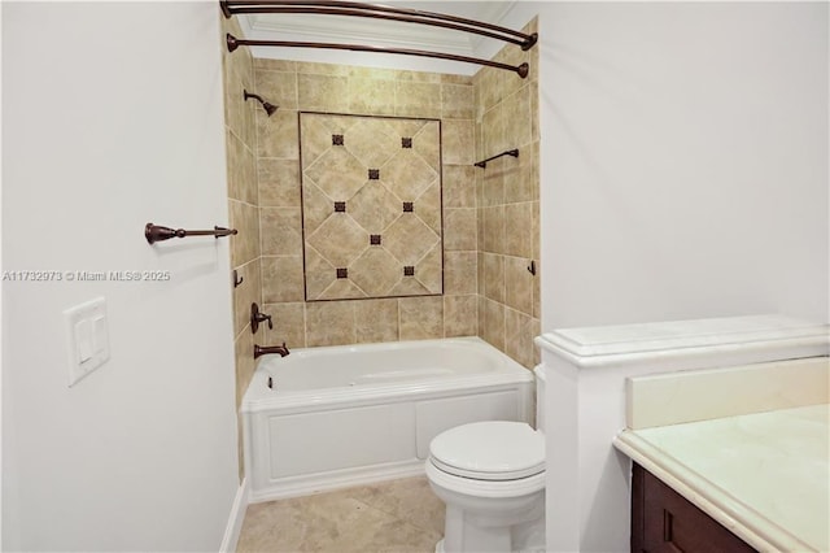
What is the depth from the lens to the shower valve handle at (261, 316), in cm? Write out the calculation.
Opposite edges: (254, 302), (254, 334)
Physical span across the line of sight ≈ 18.7 cm
Span in the image = 334 - 302 = 32 px
Focal length ≈ 460 px
Distance = focal length · physical span / span in the image = 460 · 18.7 / 32 = 268.8 cm
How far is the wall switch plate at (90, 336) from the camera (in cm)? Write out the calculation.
Opposite edges: (104, 298), (69, 386)
Physical span across the line of sight ≈ 16.8 cm
Span in the image = √((104 - 69)² + (386 - 298)²) = 95 px
Distance = focal length · physical span / span in the image = 460 · 16.8 / 95 = 81.3 cm
